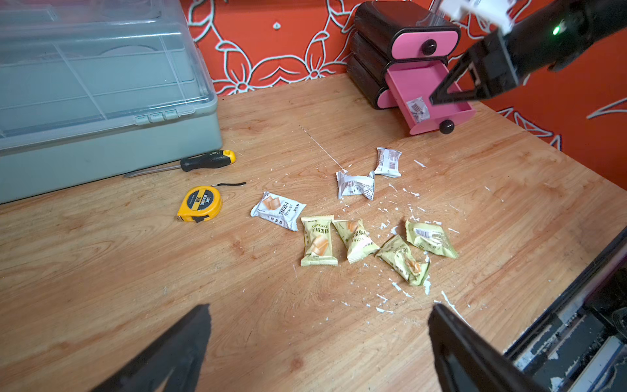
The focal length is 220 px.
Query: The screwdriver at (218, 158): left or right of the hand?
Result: left
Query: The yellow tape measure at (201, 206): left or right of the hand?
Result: left
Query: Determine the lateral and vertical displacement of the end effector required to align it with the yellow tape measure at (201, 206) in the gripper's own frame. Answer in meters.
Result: 0.186 left, 0.095 down
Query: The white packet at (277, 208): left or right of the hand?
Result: left
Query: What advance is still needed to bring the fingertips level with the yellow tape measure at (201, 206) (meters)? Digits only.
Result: 0.244
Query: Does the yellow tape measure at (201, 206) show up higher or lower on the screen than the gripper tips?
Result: higher
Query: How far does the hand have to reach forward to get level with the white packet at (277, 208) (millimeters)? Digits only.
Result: 253
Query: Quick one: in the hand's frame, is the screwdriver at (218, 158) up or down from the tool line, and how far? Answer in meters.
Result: 0.052 down
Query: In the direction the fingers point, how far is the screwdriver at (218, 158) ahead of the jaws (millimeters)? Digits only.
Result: 338
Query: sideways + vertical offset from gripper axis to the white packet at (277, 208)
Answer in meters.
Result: 0.065 left, 0.105 down
